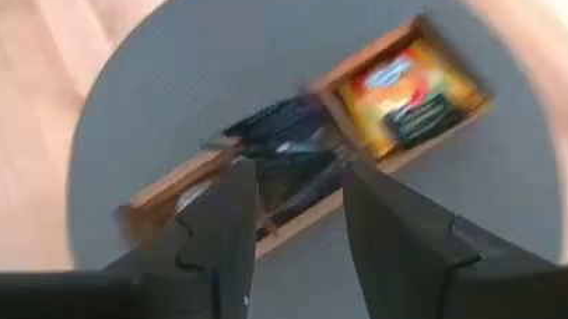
The orange sachet at column 412, row 98 lies roughly 19.6 centimetres from the fingertips.
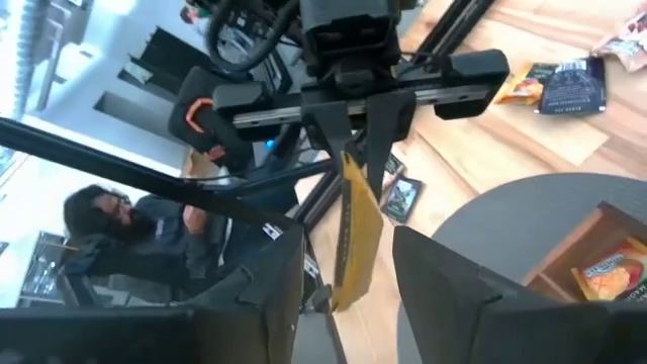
The orange sachet at column 612, row 268 lies roughly 28.6 centimetres from the fingertips.
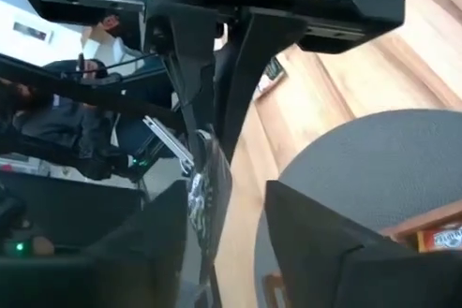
The sachet at column 205, row 191 lies roughly 0.9 centimetres from the fingertips.
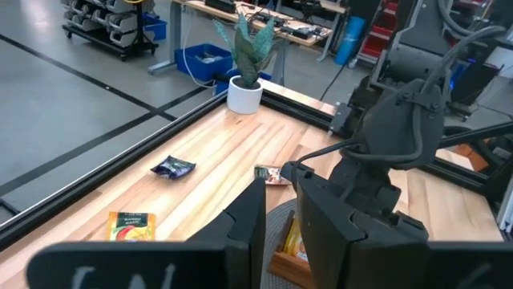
The orange sachet at column 130, row 225 lies roughly 35.7 centimetres from the fingertips.
